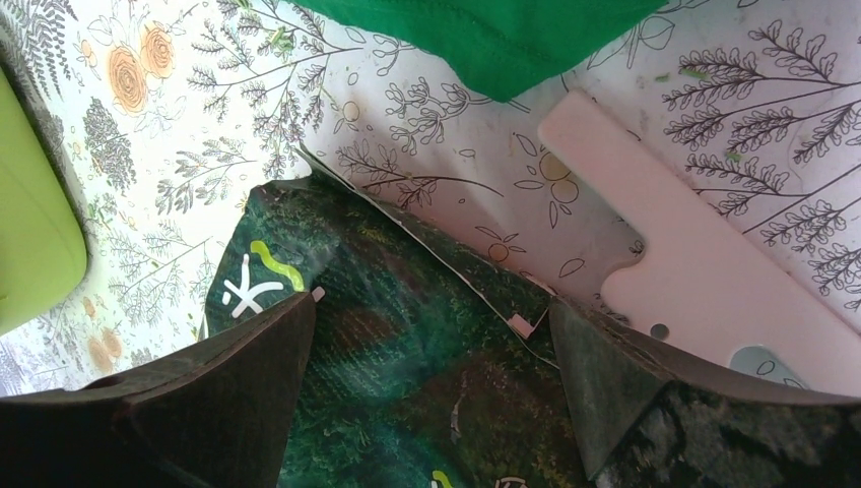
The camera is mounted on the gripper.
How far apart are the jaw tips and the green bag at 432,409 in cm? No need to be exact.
4 centimeters.
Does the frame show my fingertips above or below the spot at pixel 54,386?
Above.
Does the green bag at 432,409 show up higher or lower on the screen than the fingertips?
Lower.
